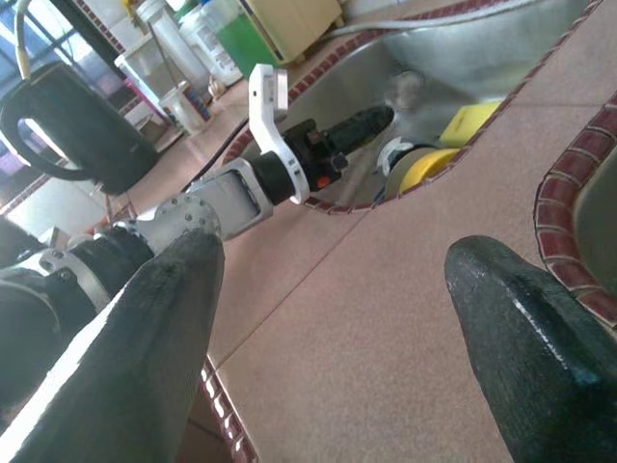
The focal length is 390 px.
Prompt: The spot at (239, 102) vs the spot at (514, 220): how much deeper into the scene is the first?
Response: 58.0 cm

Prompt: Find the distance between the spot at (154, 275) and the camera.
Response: 7.3 cm

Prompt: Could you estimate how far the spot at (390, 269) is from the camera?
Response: 23.6 cm

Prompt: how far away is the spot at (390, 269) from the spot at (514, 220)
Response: 7.4 cm

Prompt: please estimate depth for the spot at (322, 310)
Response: 24.6 cm

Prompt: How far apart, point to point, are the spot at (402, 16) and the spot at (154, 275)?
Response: 62.9 cm

